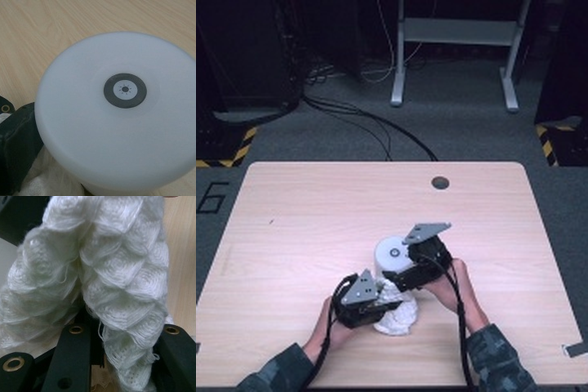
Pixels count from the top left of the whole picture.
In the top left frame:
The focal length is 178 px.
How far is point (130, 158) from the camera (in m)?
0.064
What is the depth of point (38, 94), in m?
0.080
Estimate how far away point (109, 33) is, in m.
0.100
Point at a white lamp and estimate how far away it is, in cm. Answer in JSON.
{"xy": [125, 118], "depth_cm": 7.2}
